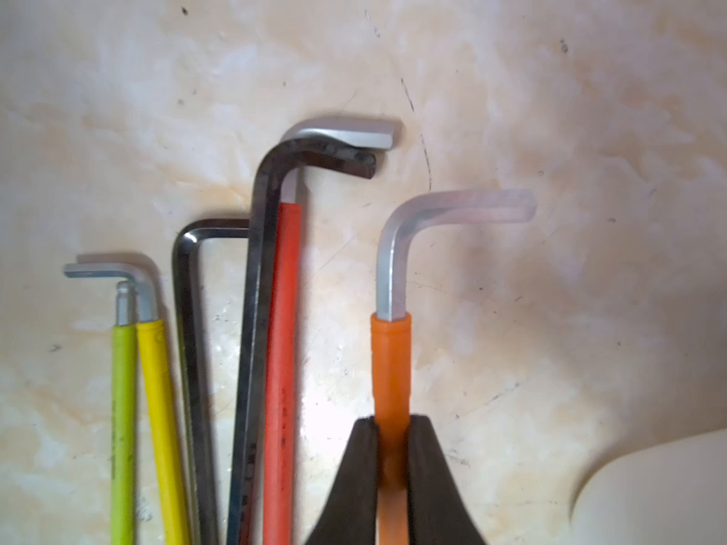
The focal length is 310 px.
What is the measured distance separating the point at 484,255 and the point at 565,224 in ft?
0.135

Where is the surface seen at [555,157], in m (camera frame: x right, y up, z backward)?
(0.090, 0.050, -0.136)

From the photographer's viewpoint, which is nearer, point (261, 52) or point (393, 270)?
point (393, 270)

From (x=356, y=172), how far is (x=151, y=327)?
0.112 metres

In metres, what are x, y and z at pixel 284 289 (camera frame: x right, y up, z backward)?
(-0.033, -0.007, -0.135)

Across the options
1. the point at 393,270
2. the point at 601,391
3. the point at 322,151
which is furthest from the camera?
the point at 601,391

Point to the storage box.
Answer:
(705, 487)

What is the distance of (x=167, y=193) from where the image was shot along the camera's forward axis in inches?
5.65

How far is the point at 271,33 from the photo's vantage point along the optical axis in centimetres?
13.4

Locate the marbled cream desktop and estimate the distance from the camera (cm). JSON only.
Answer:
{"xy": [611, 118], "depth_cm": 13.3}

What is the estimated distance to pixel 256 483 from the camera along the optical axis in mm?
155

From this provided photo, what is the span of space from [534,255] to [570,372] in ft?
0.195

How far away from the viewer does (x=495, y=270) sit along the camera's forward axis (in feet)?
0.468

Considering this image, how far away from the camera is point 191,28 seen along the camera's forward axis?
0.135m

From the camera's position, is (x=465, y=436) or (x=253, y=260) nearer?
(x=253, y=260)

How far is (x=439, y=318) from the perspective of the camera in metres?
0.146

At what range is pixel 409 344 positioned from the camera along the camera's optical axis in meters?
0.083

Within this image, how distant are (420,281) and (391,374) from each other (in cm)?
6.9

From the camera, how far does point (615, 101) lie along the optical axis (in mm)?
133
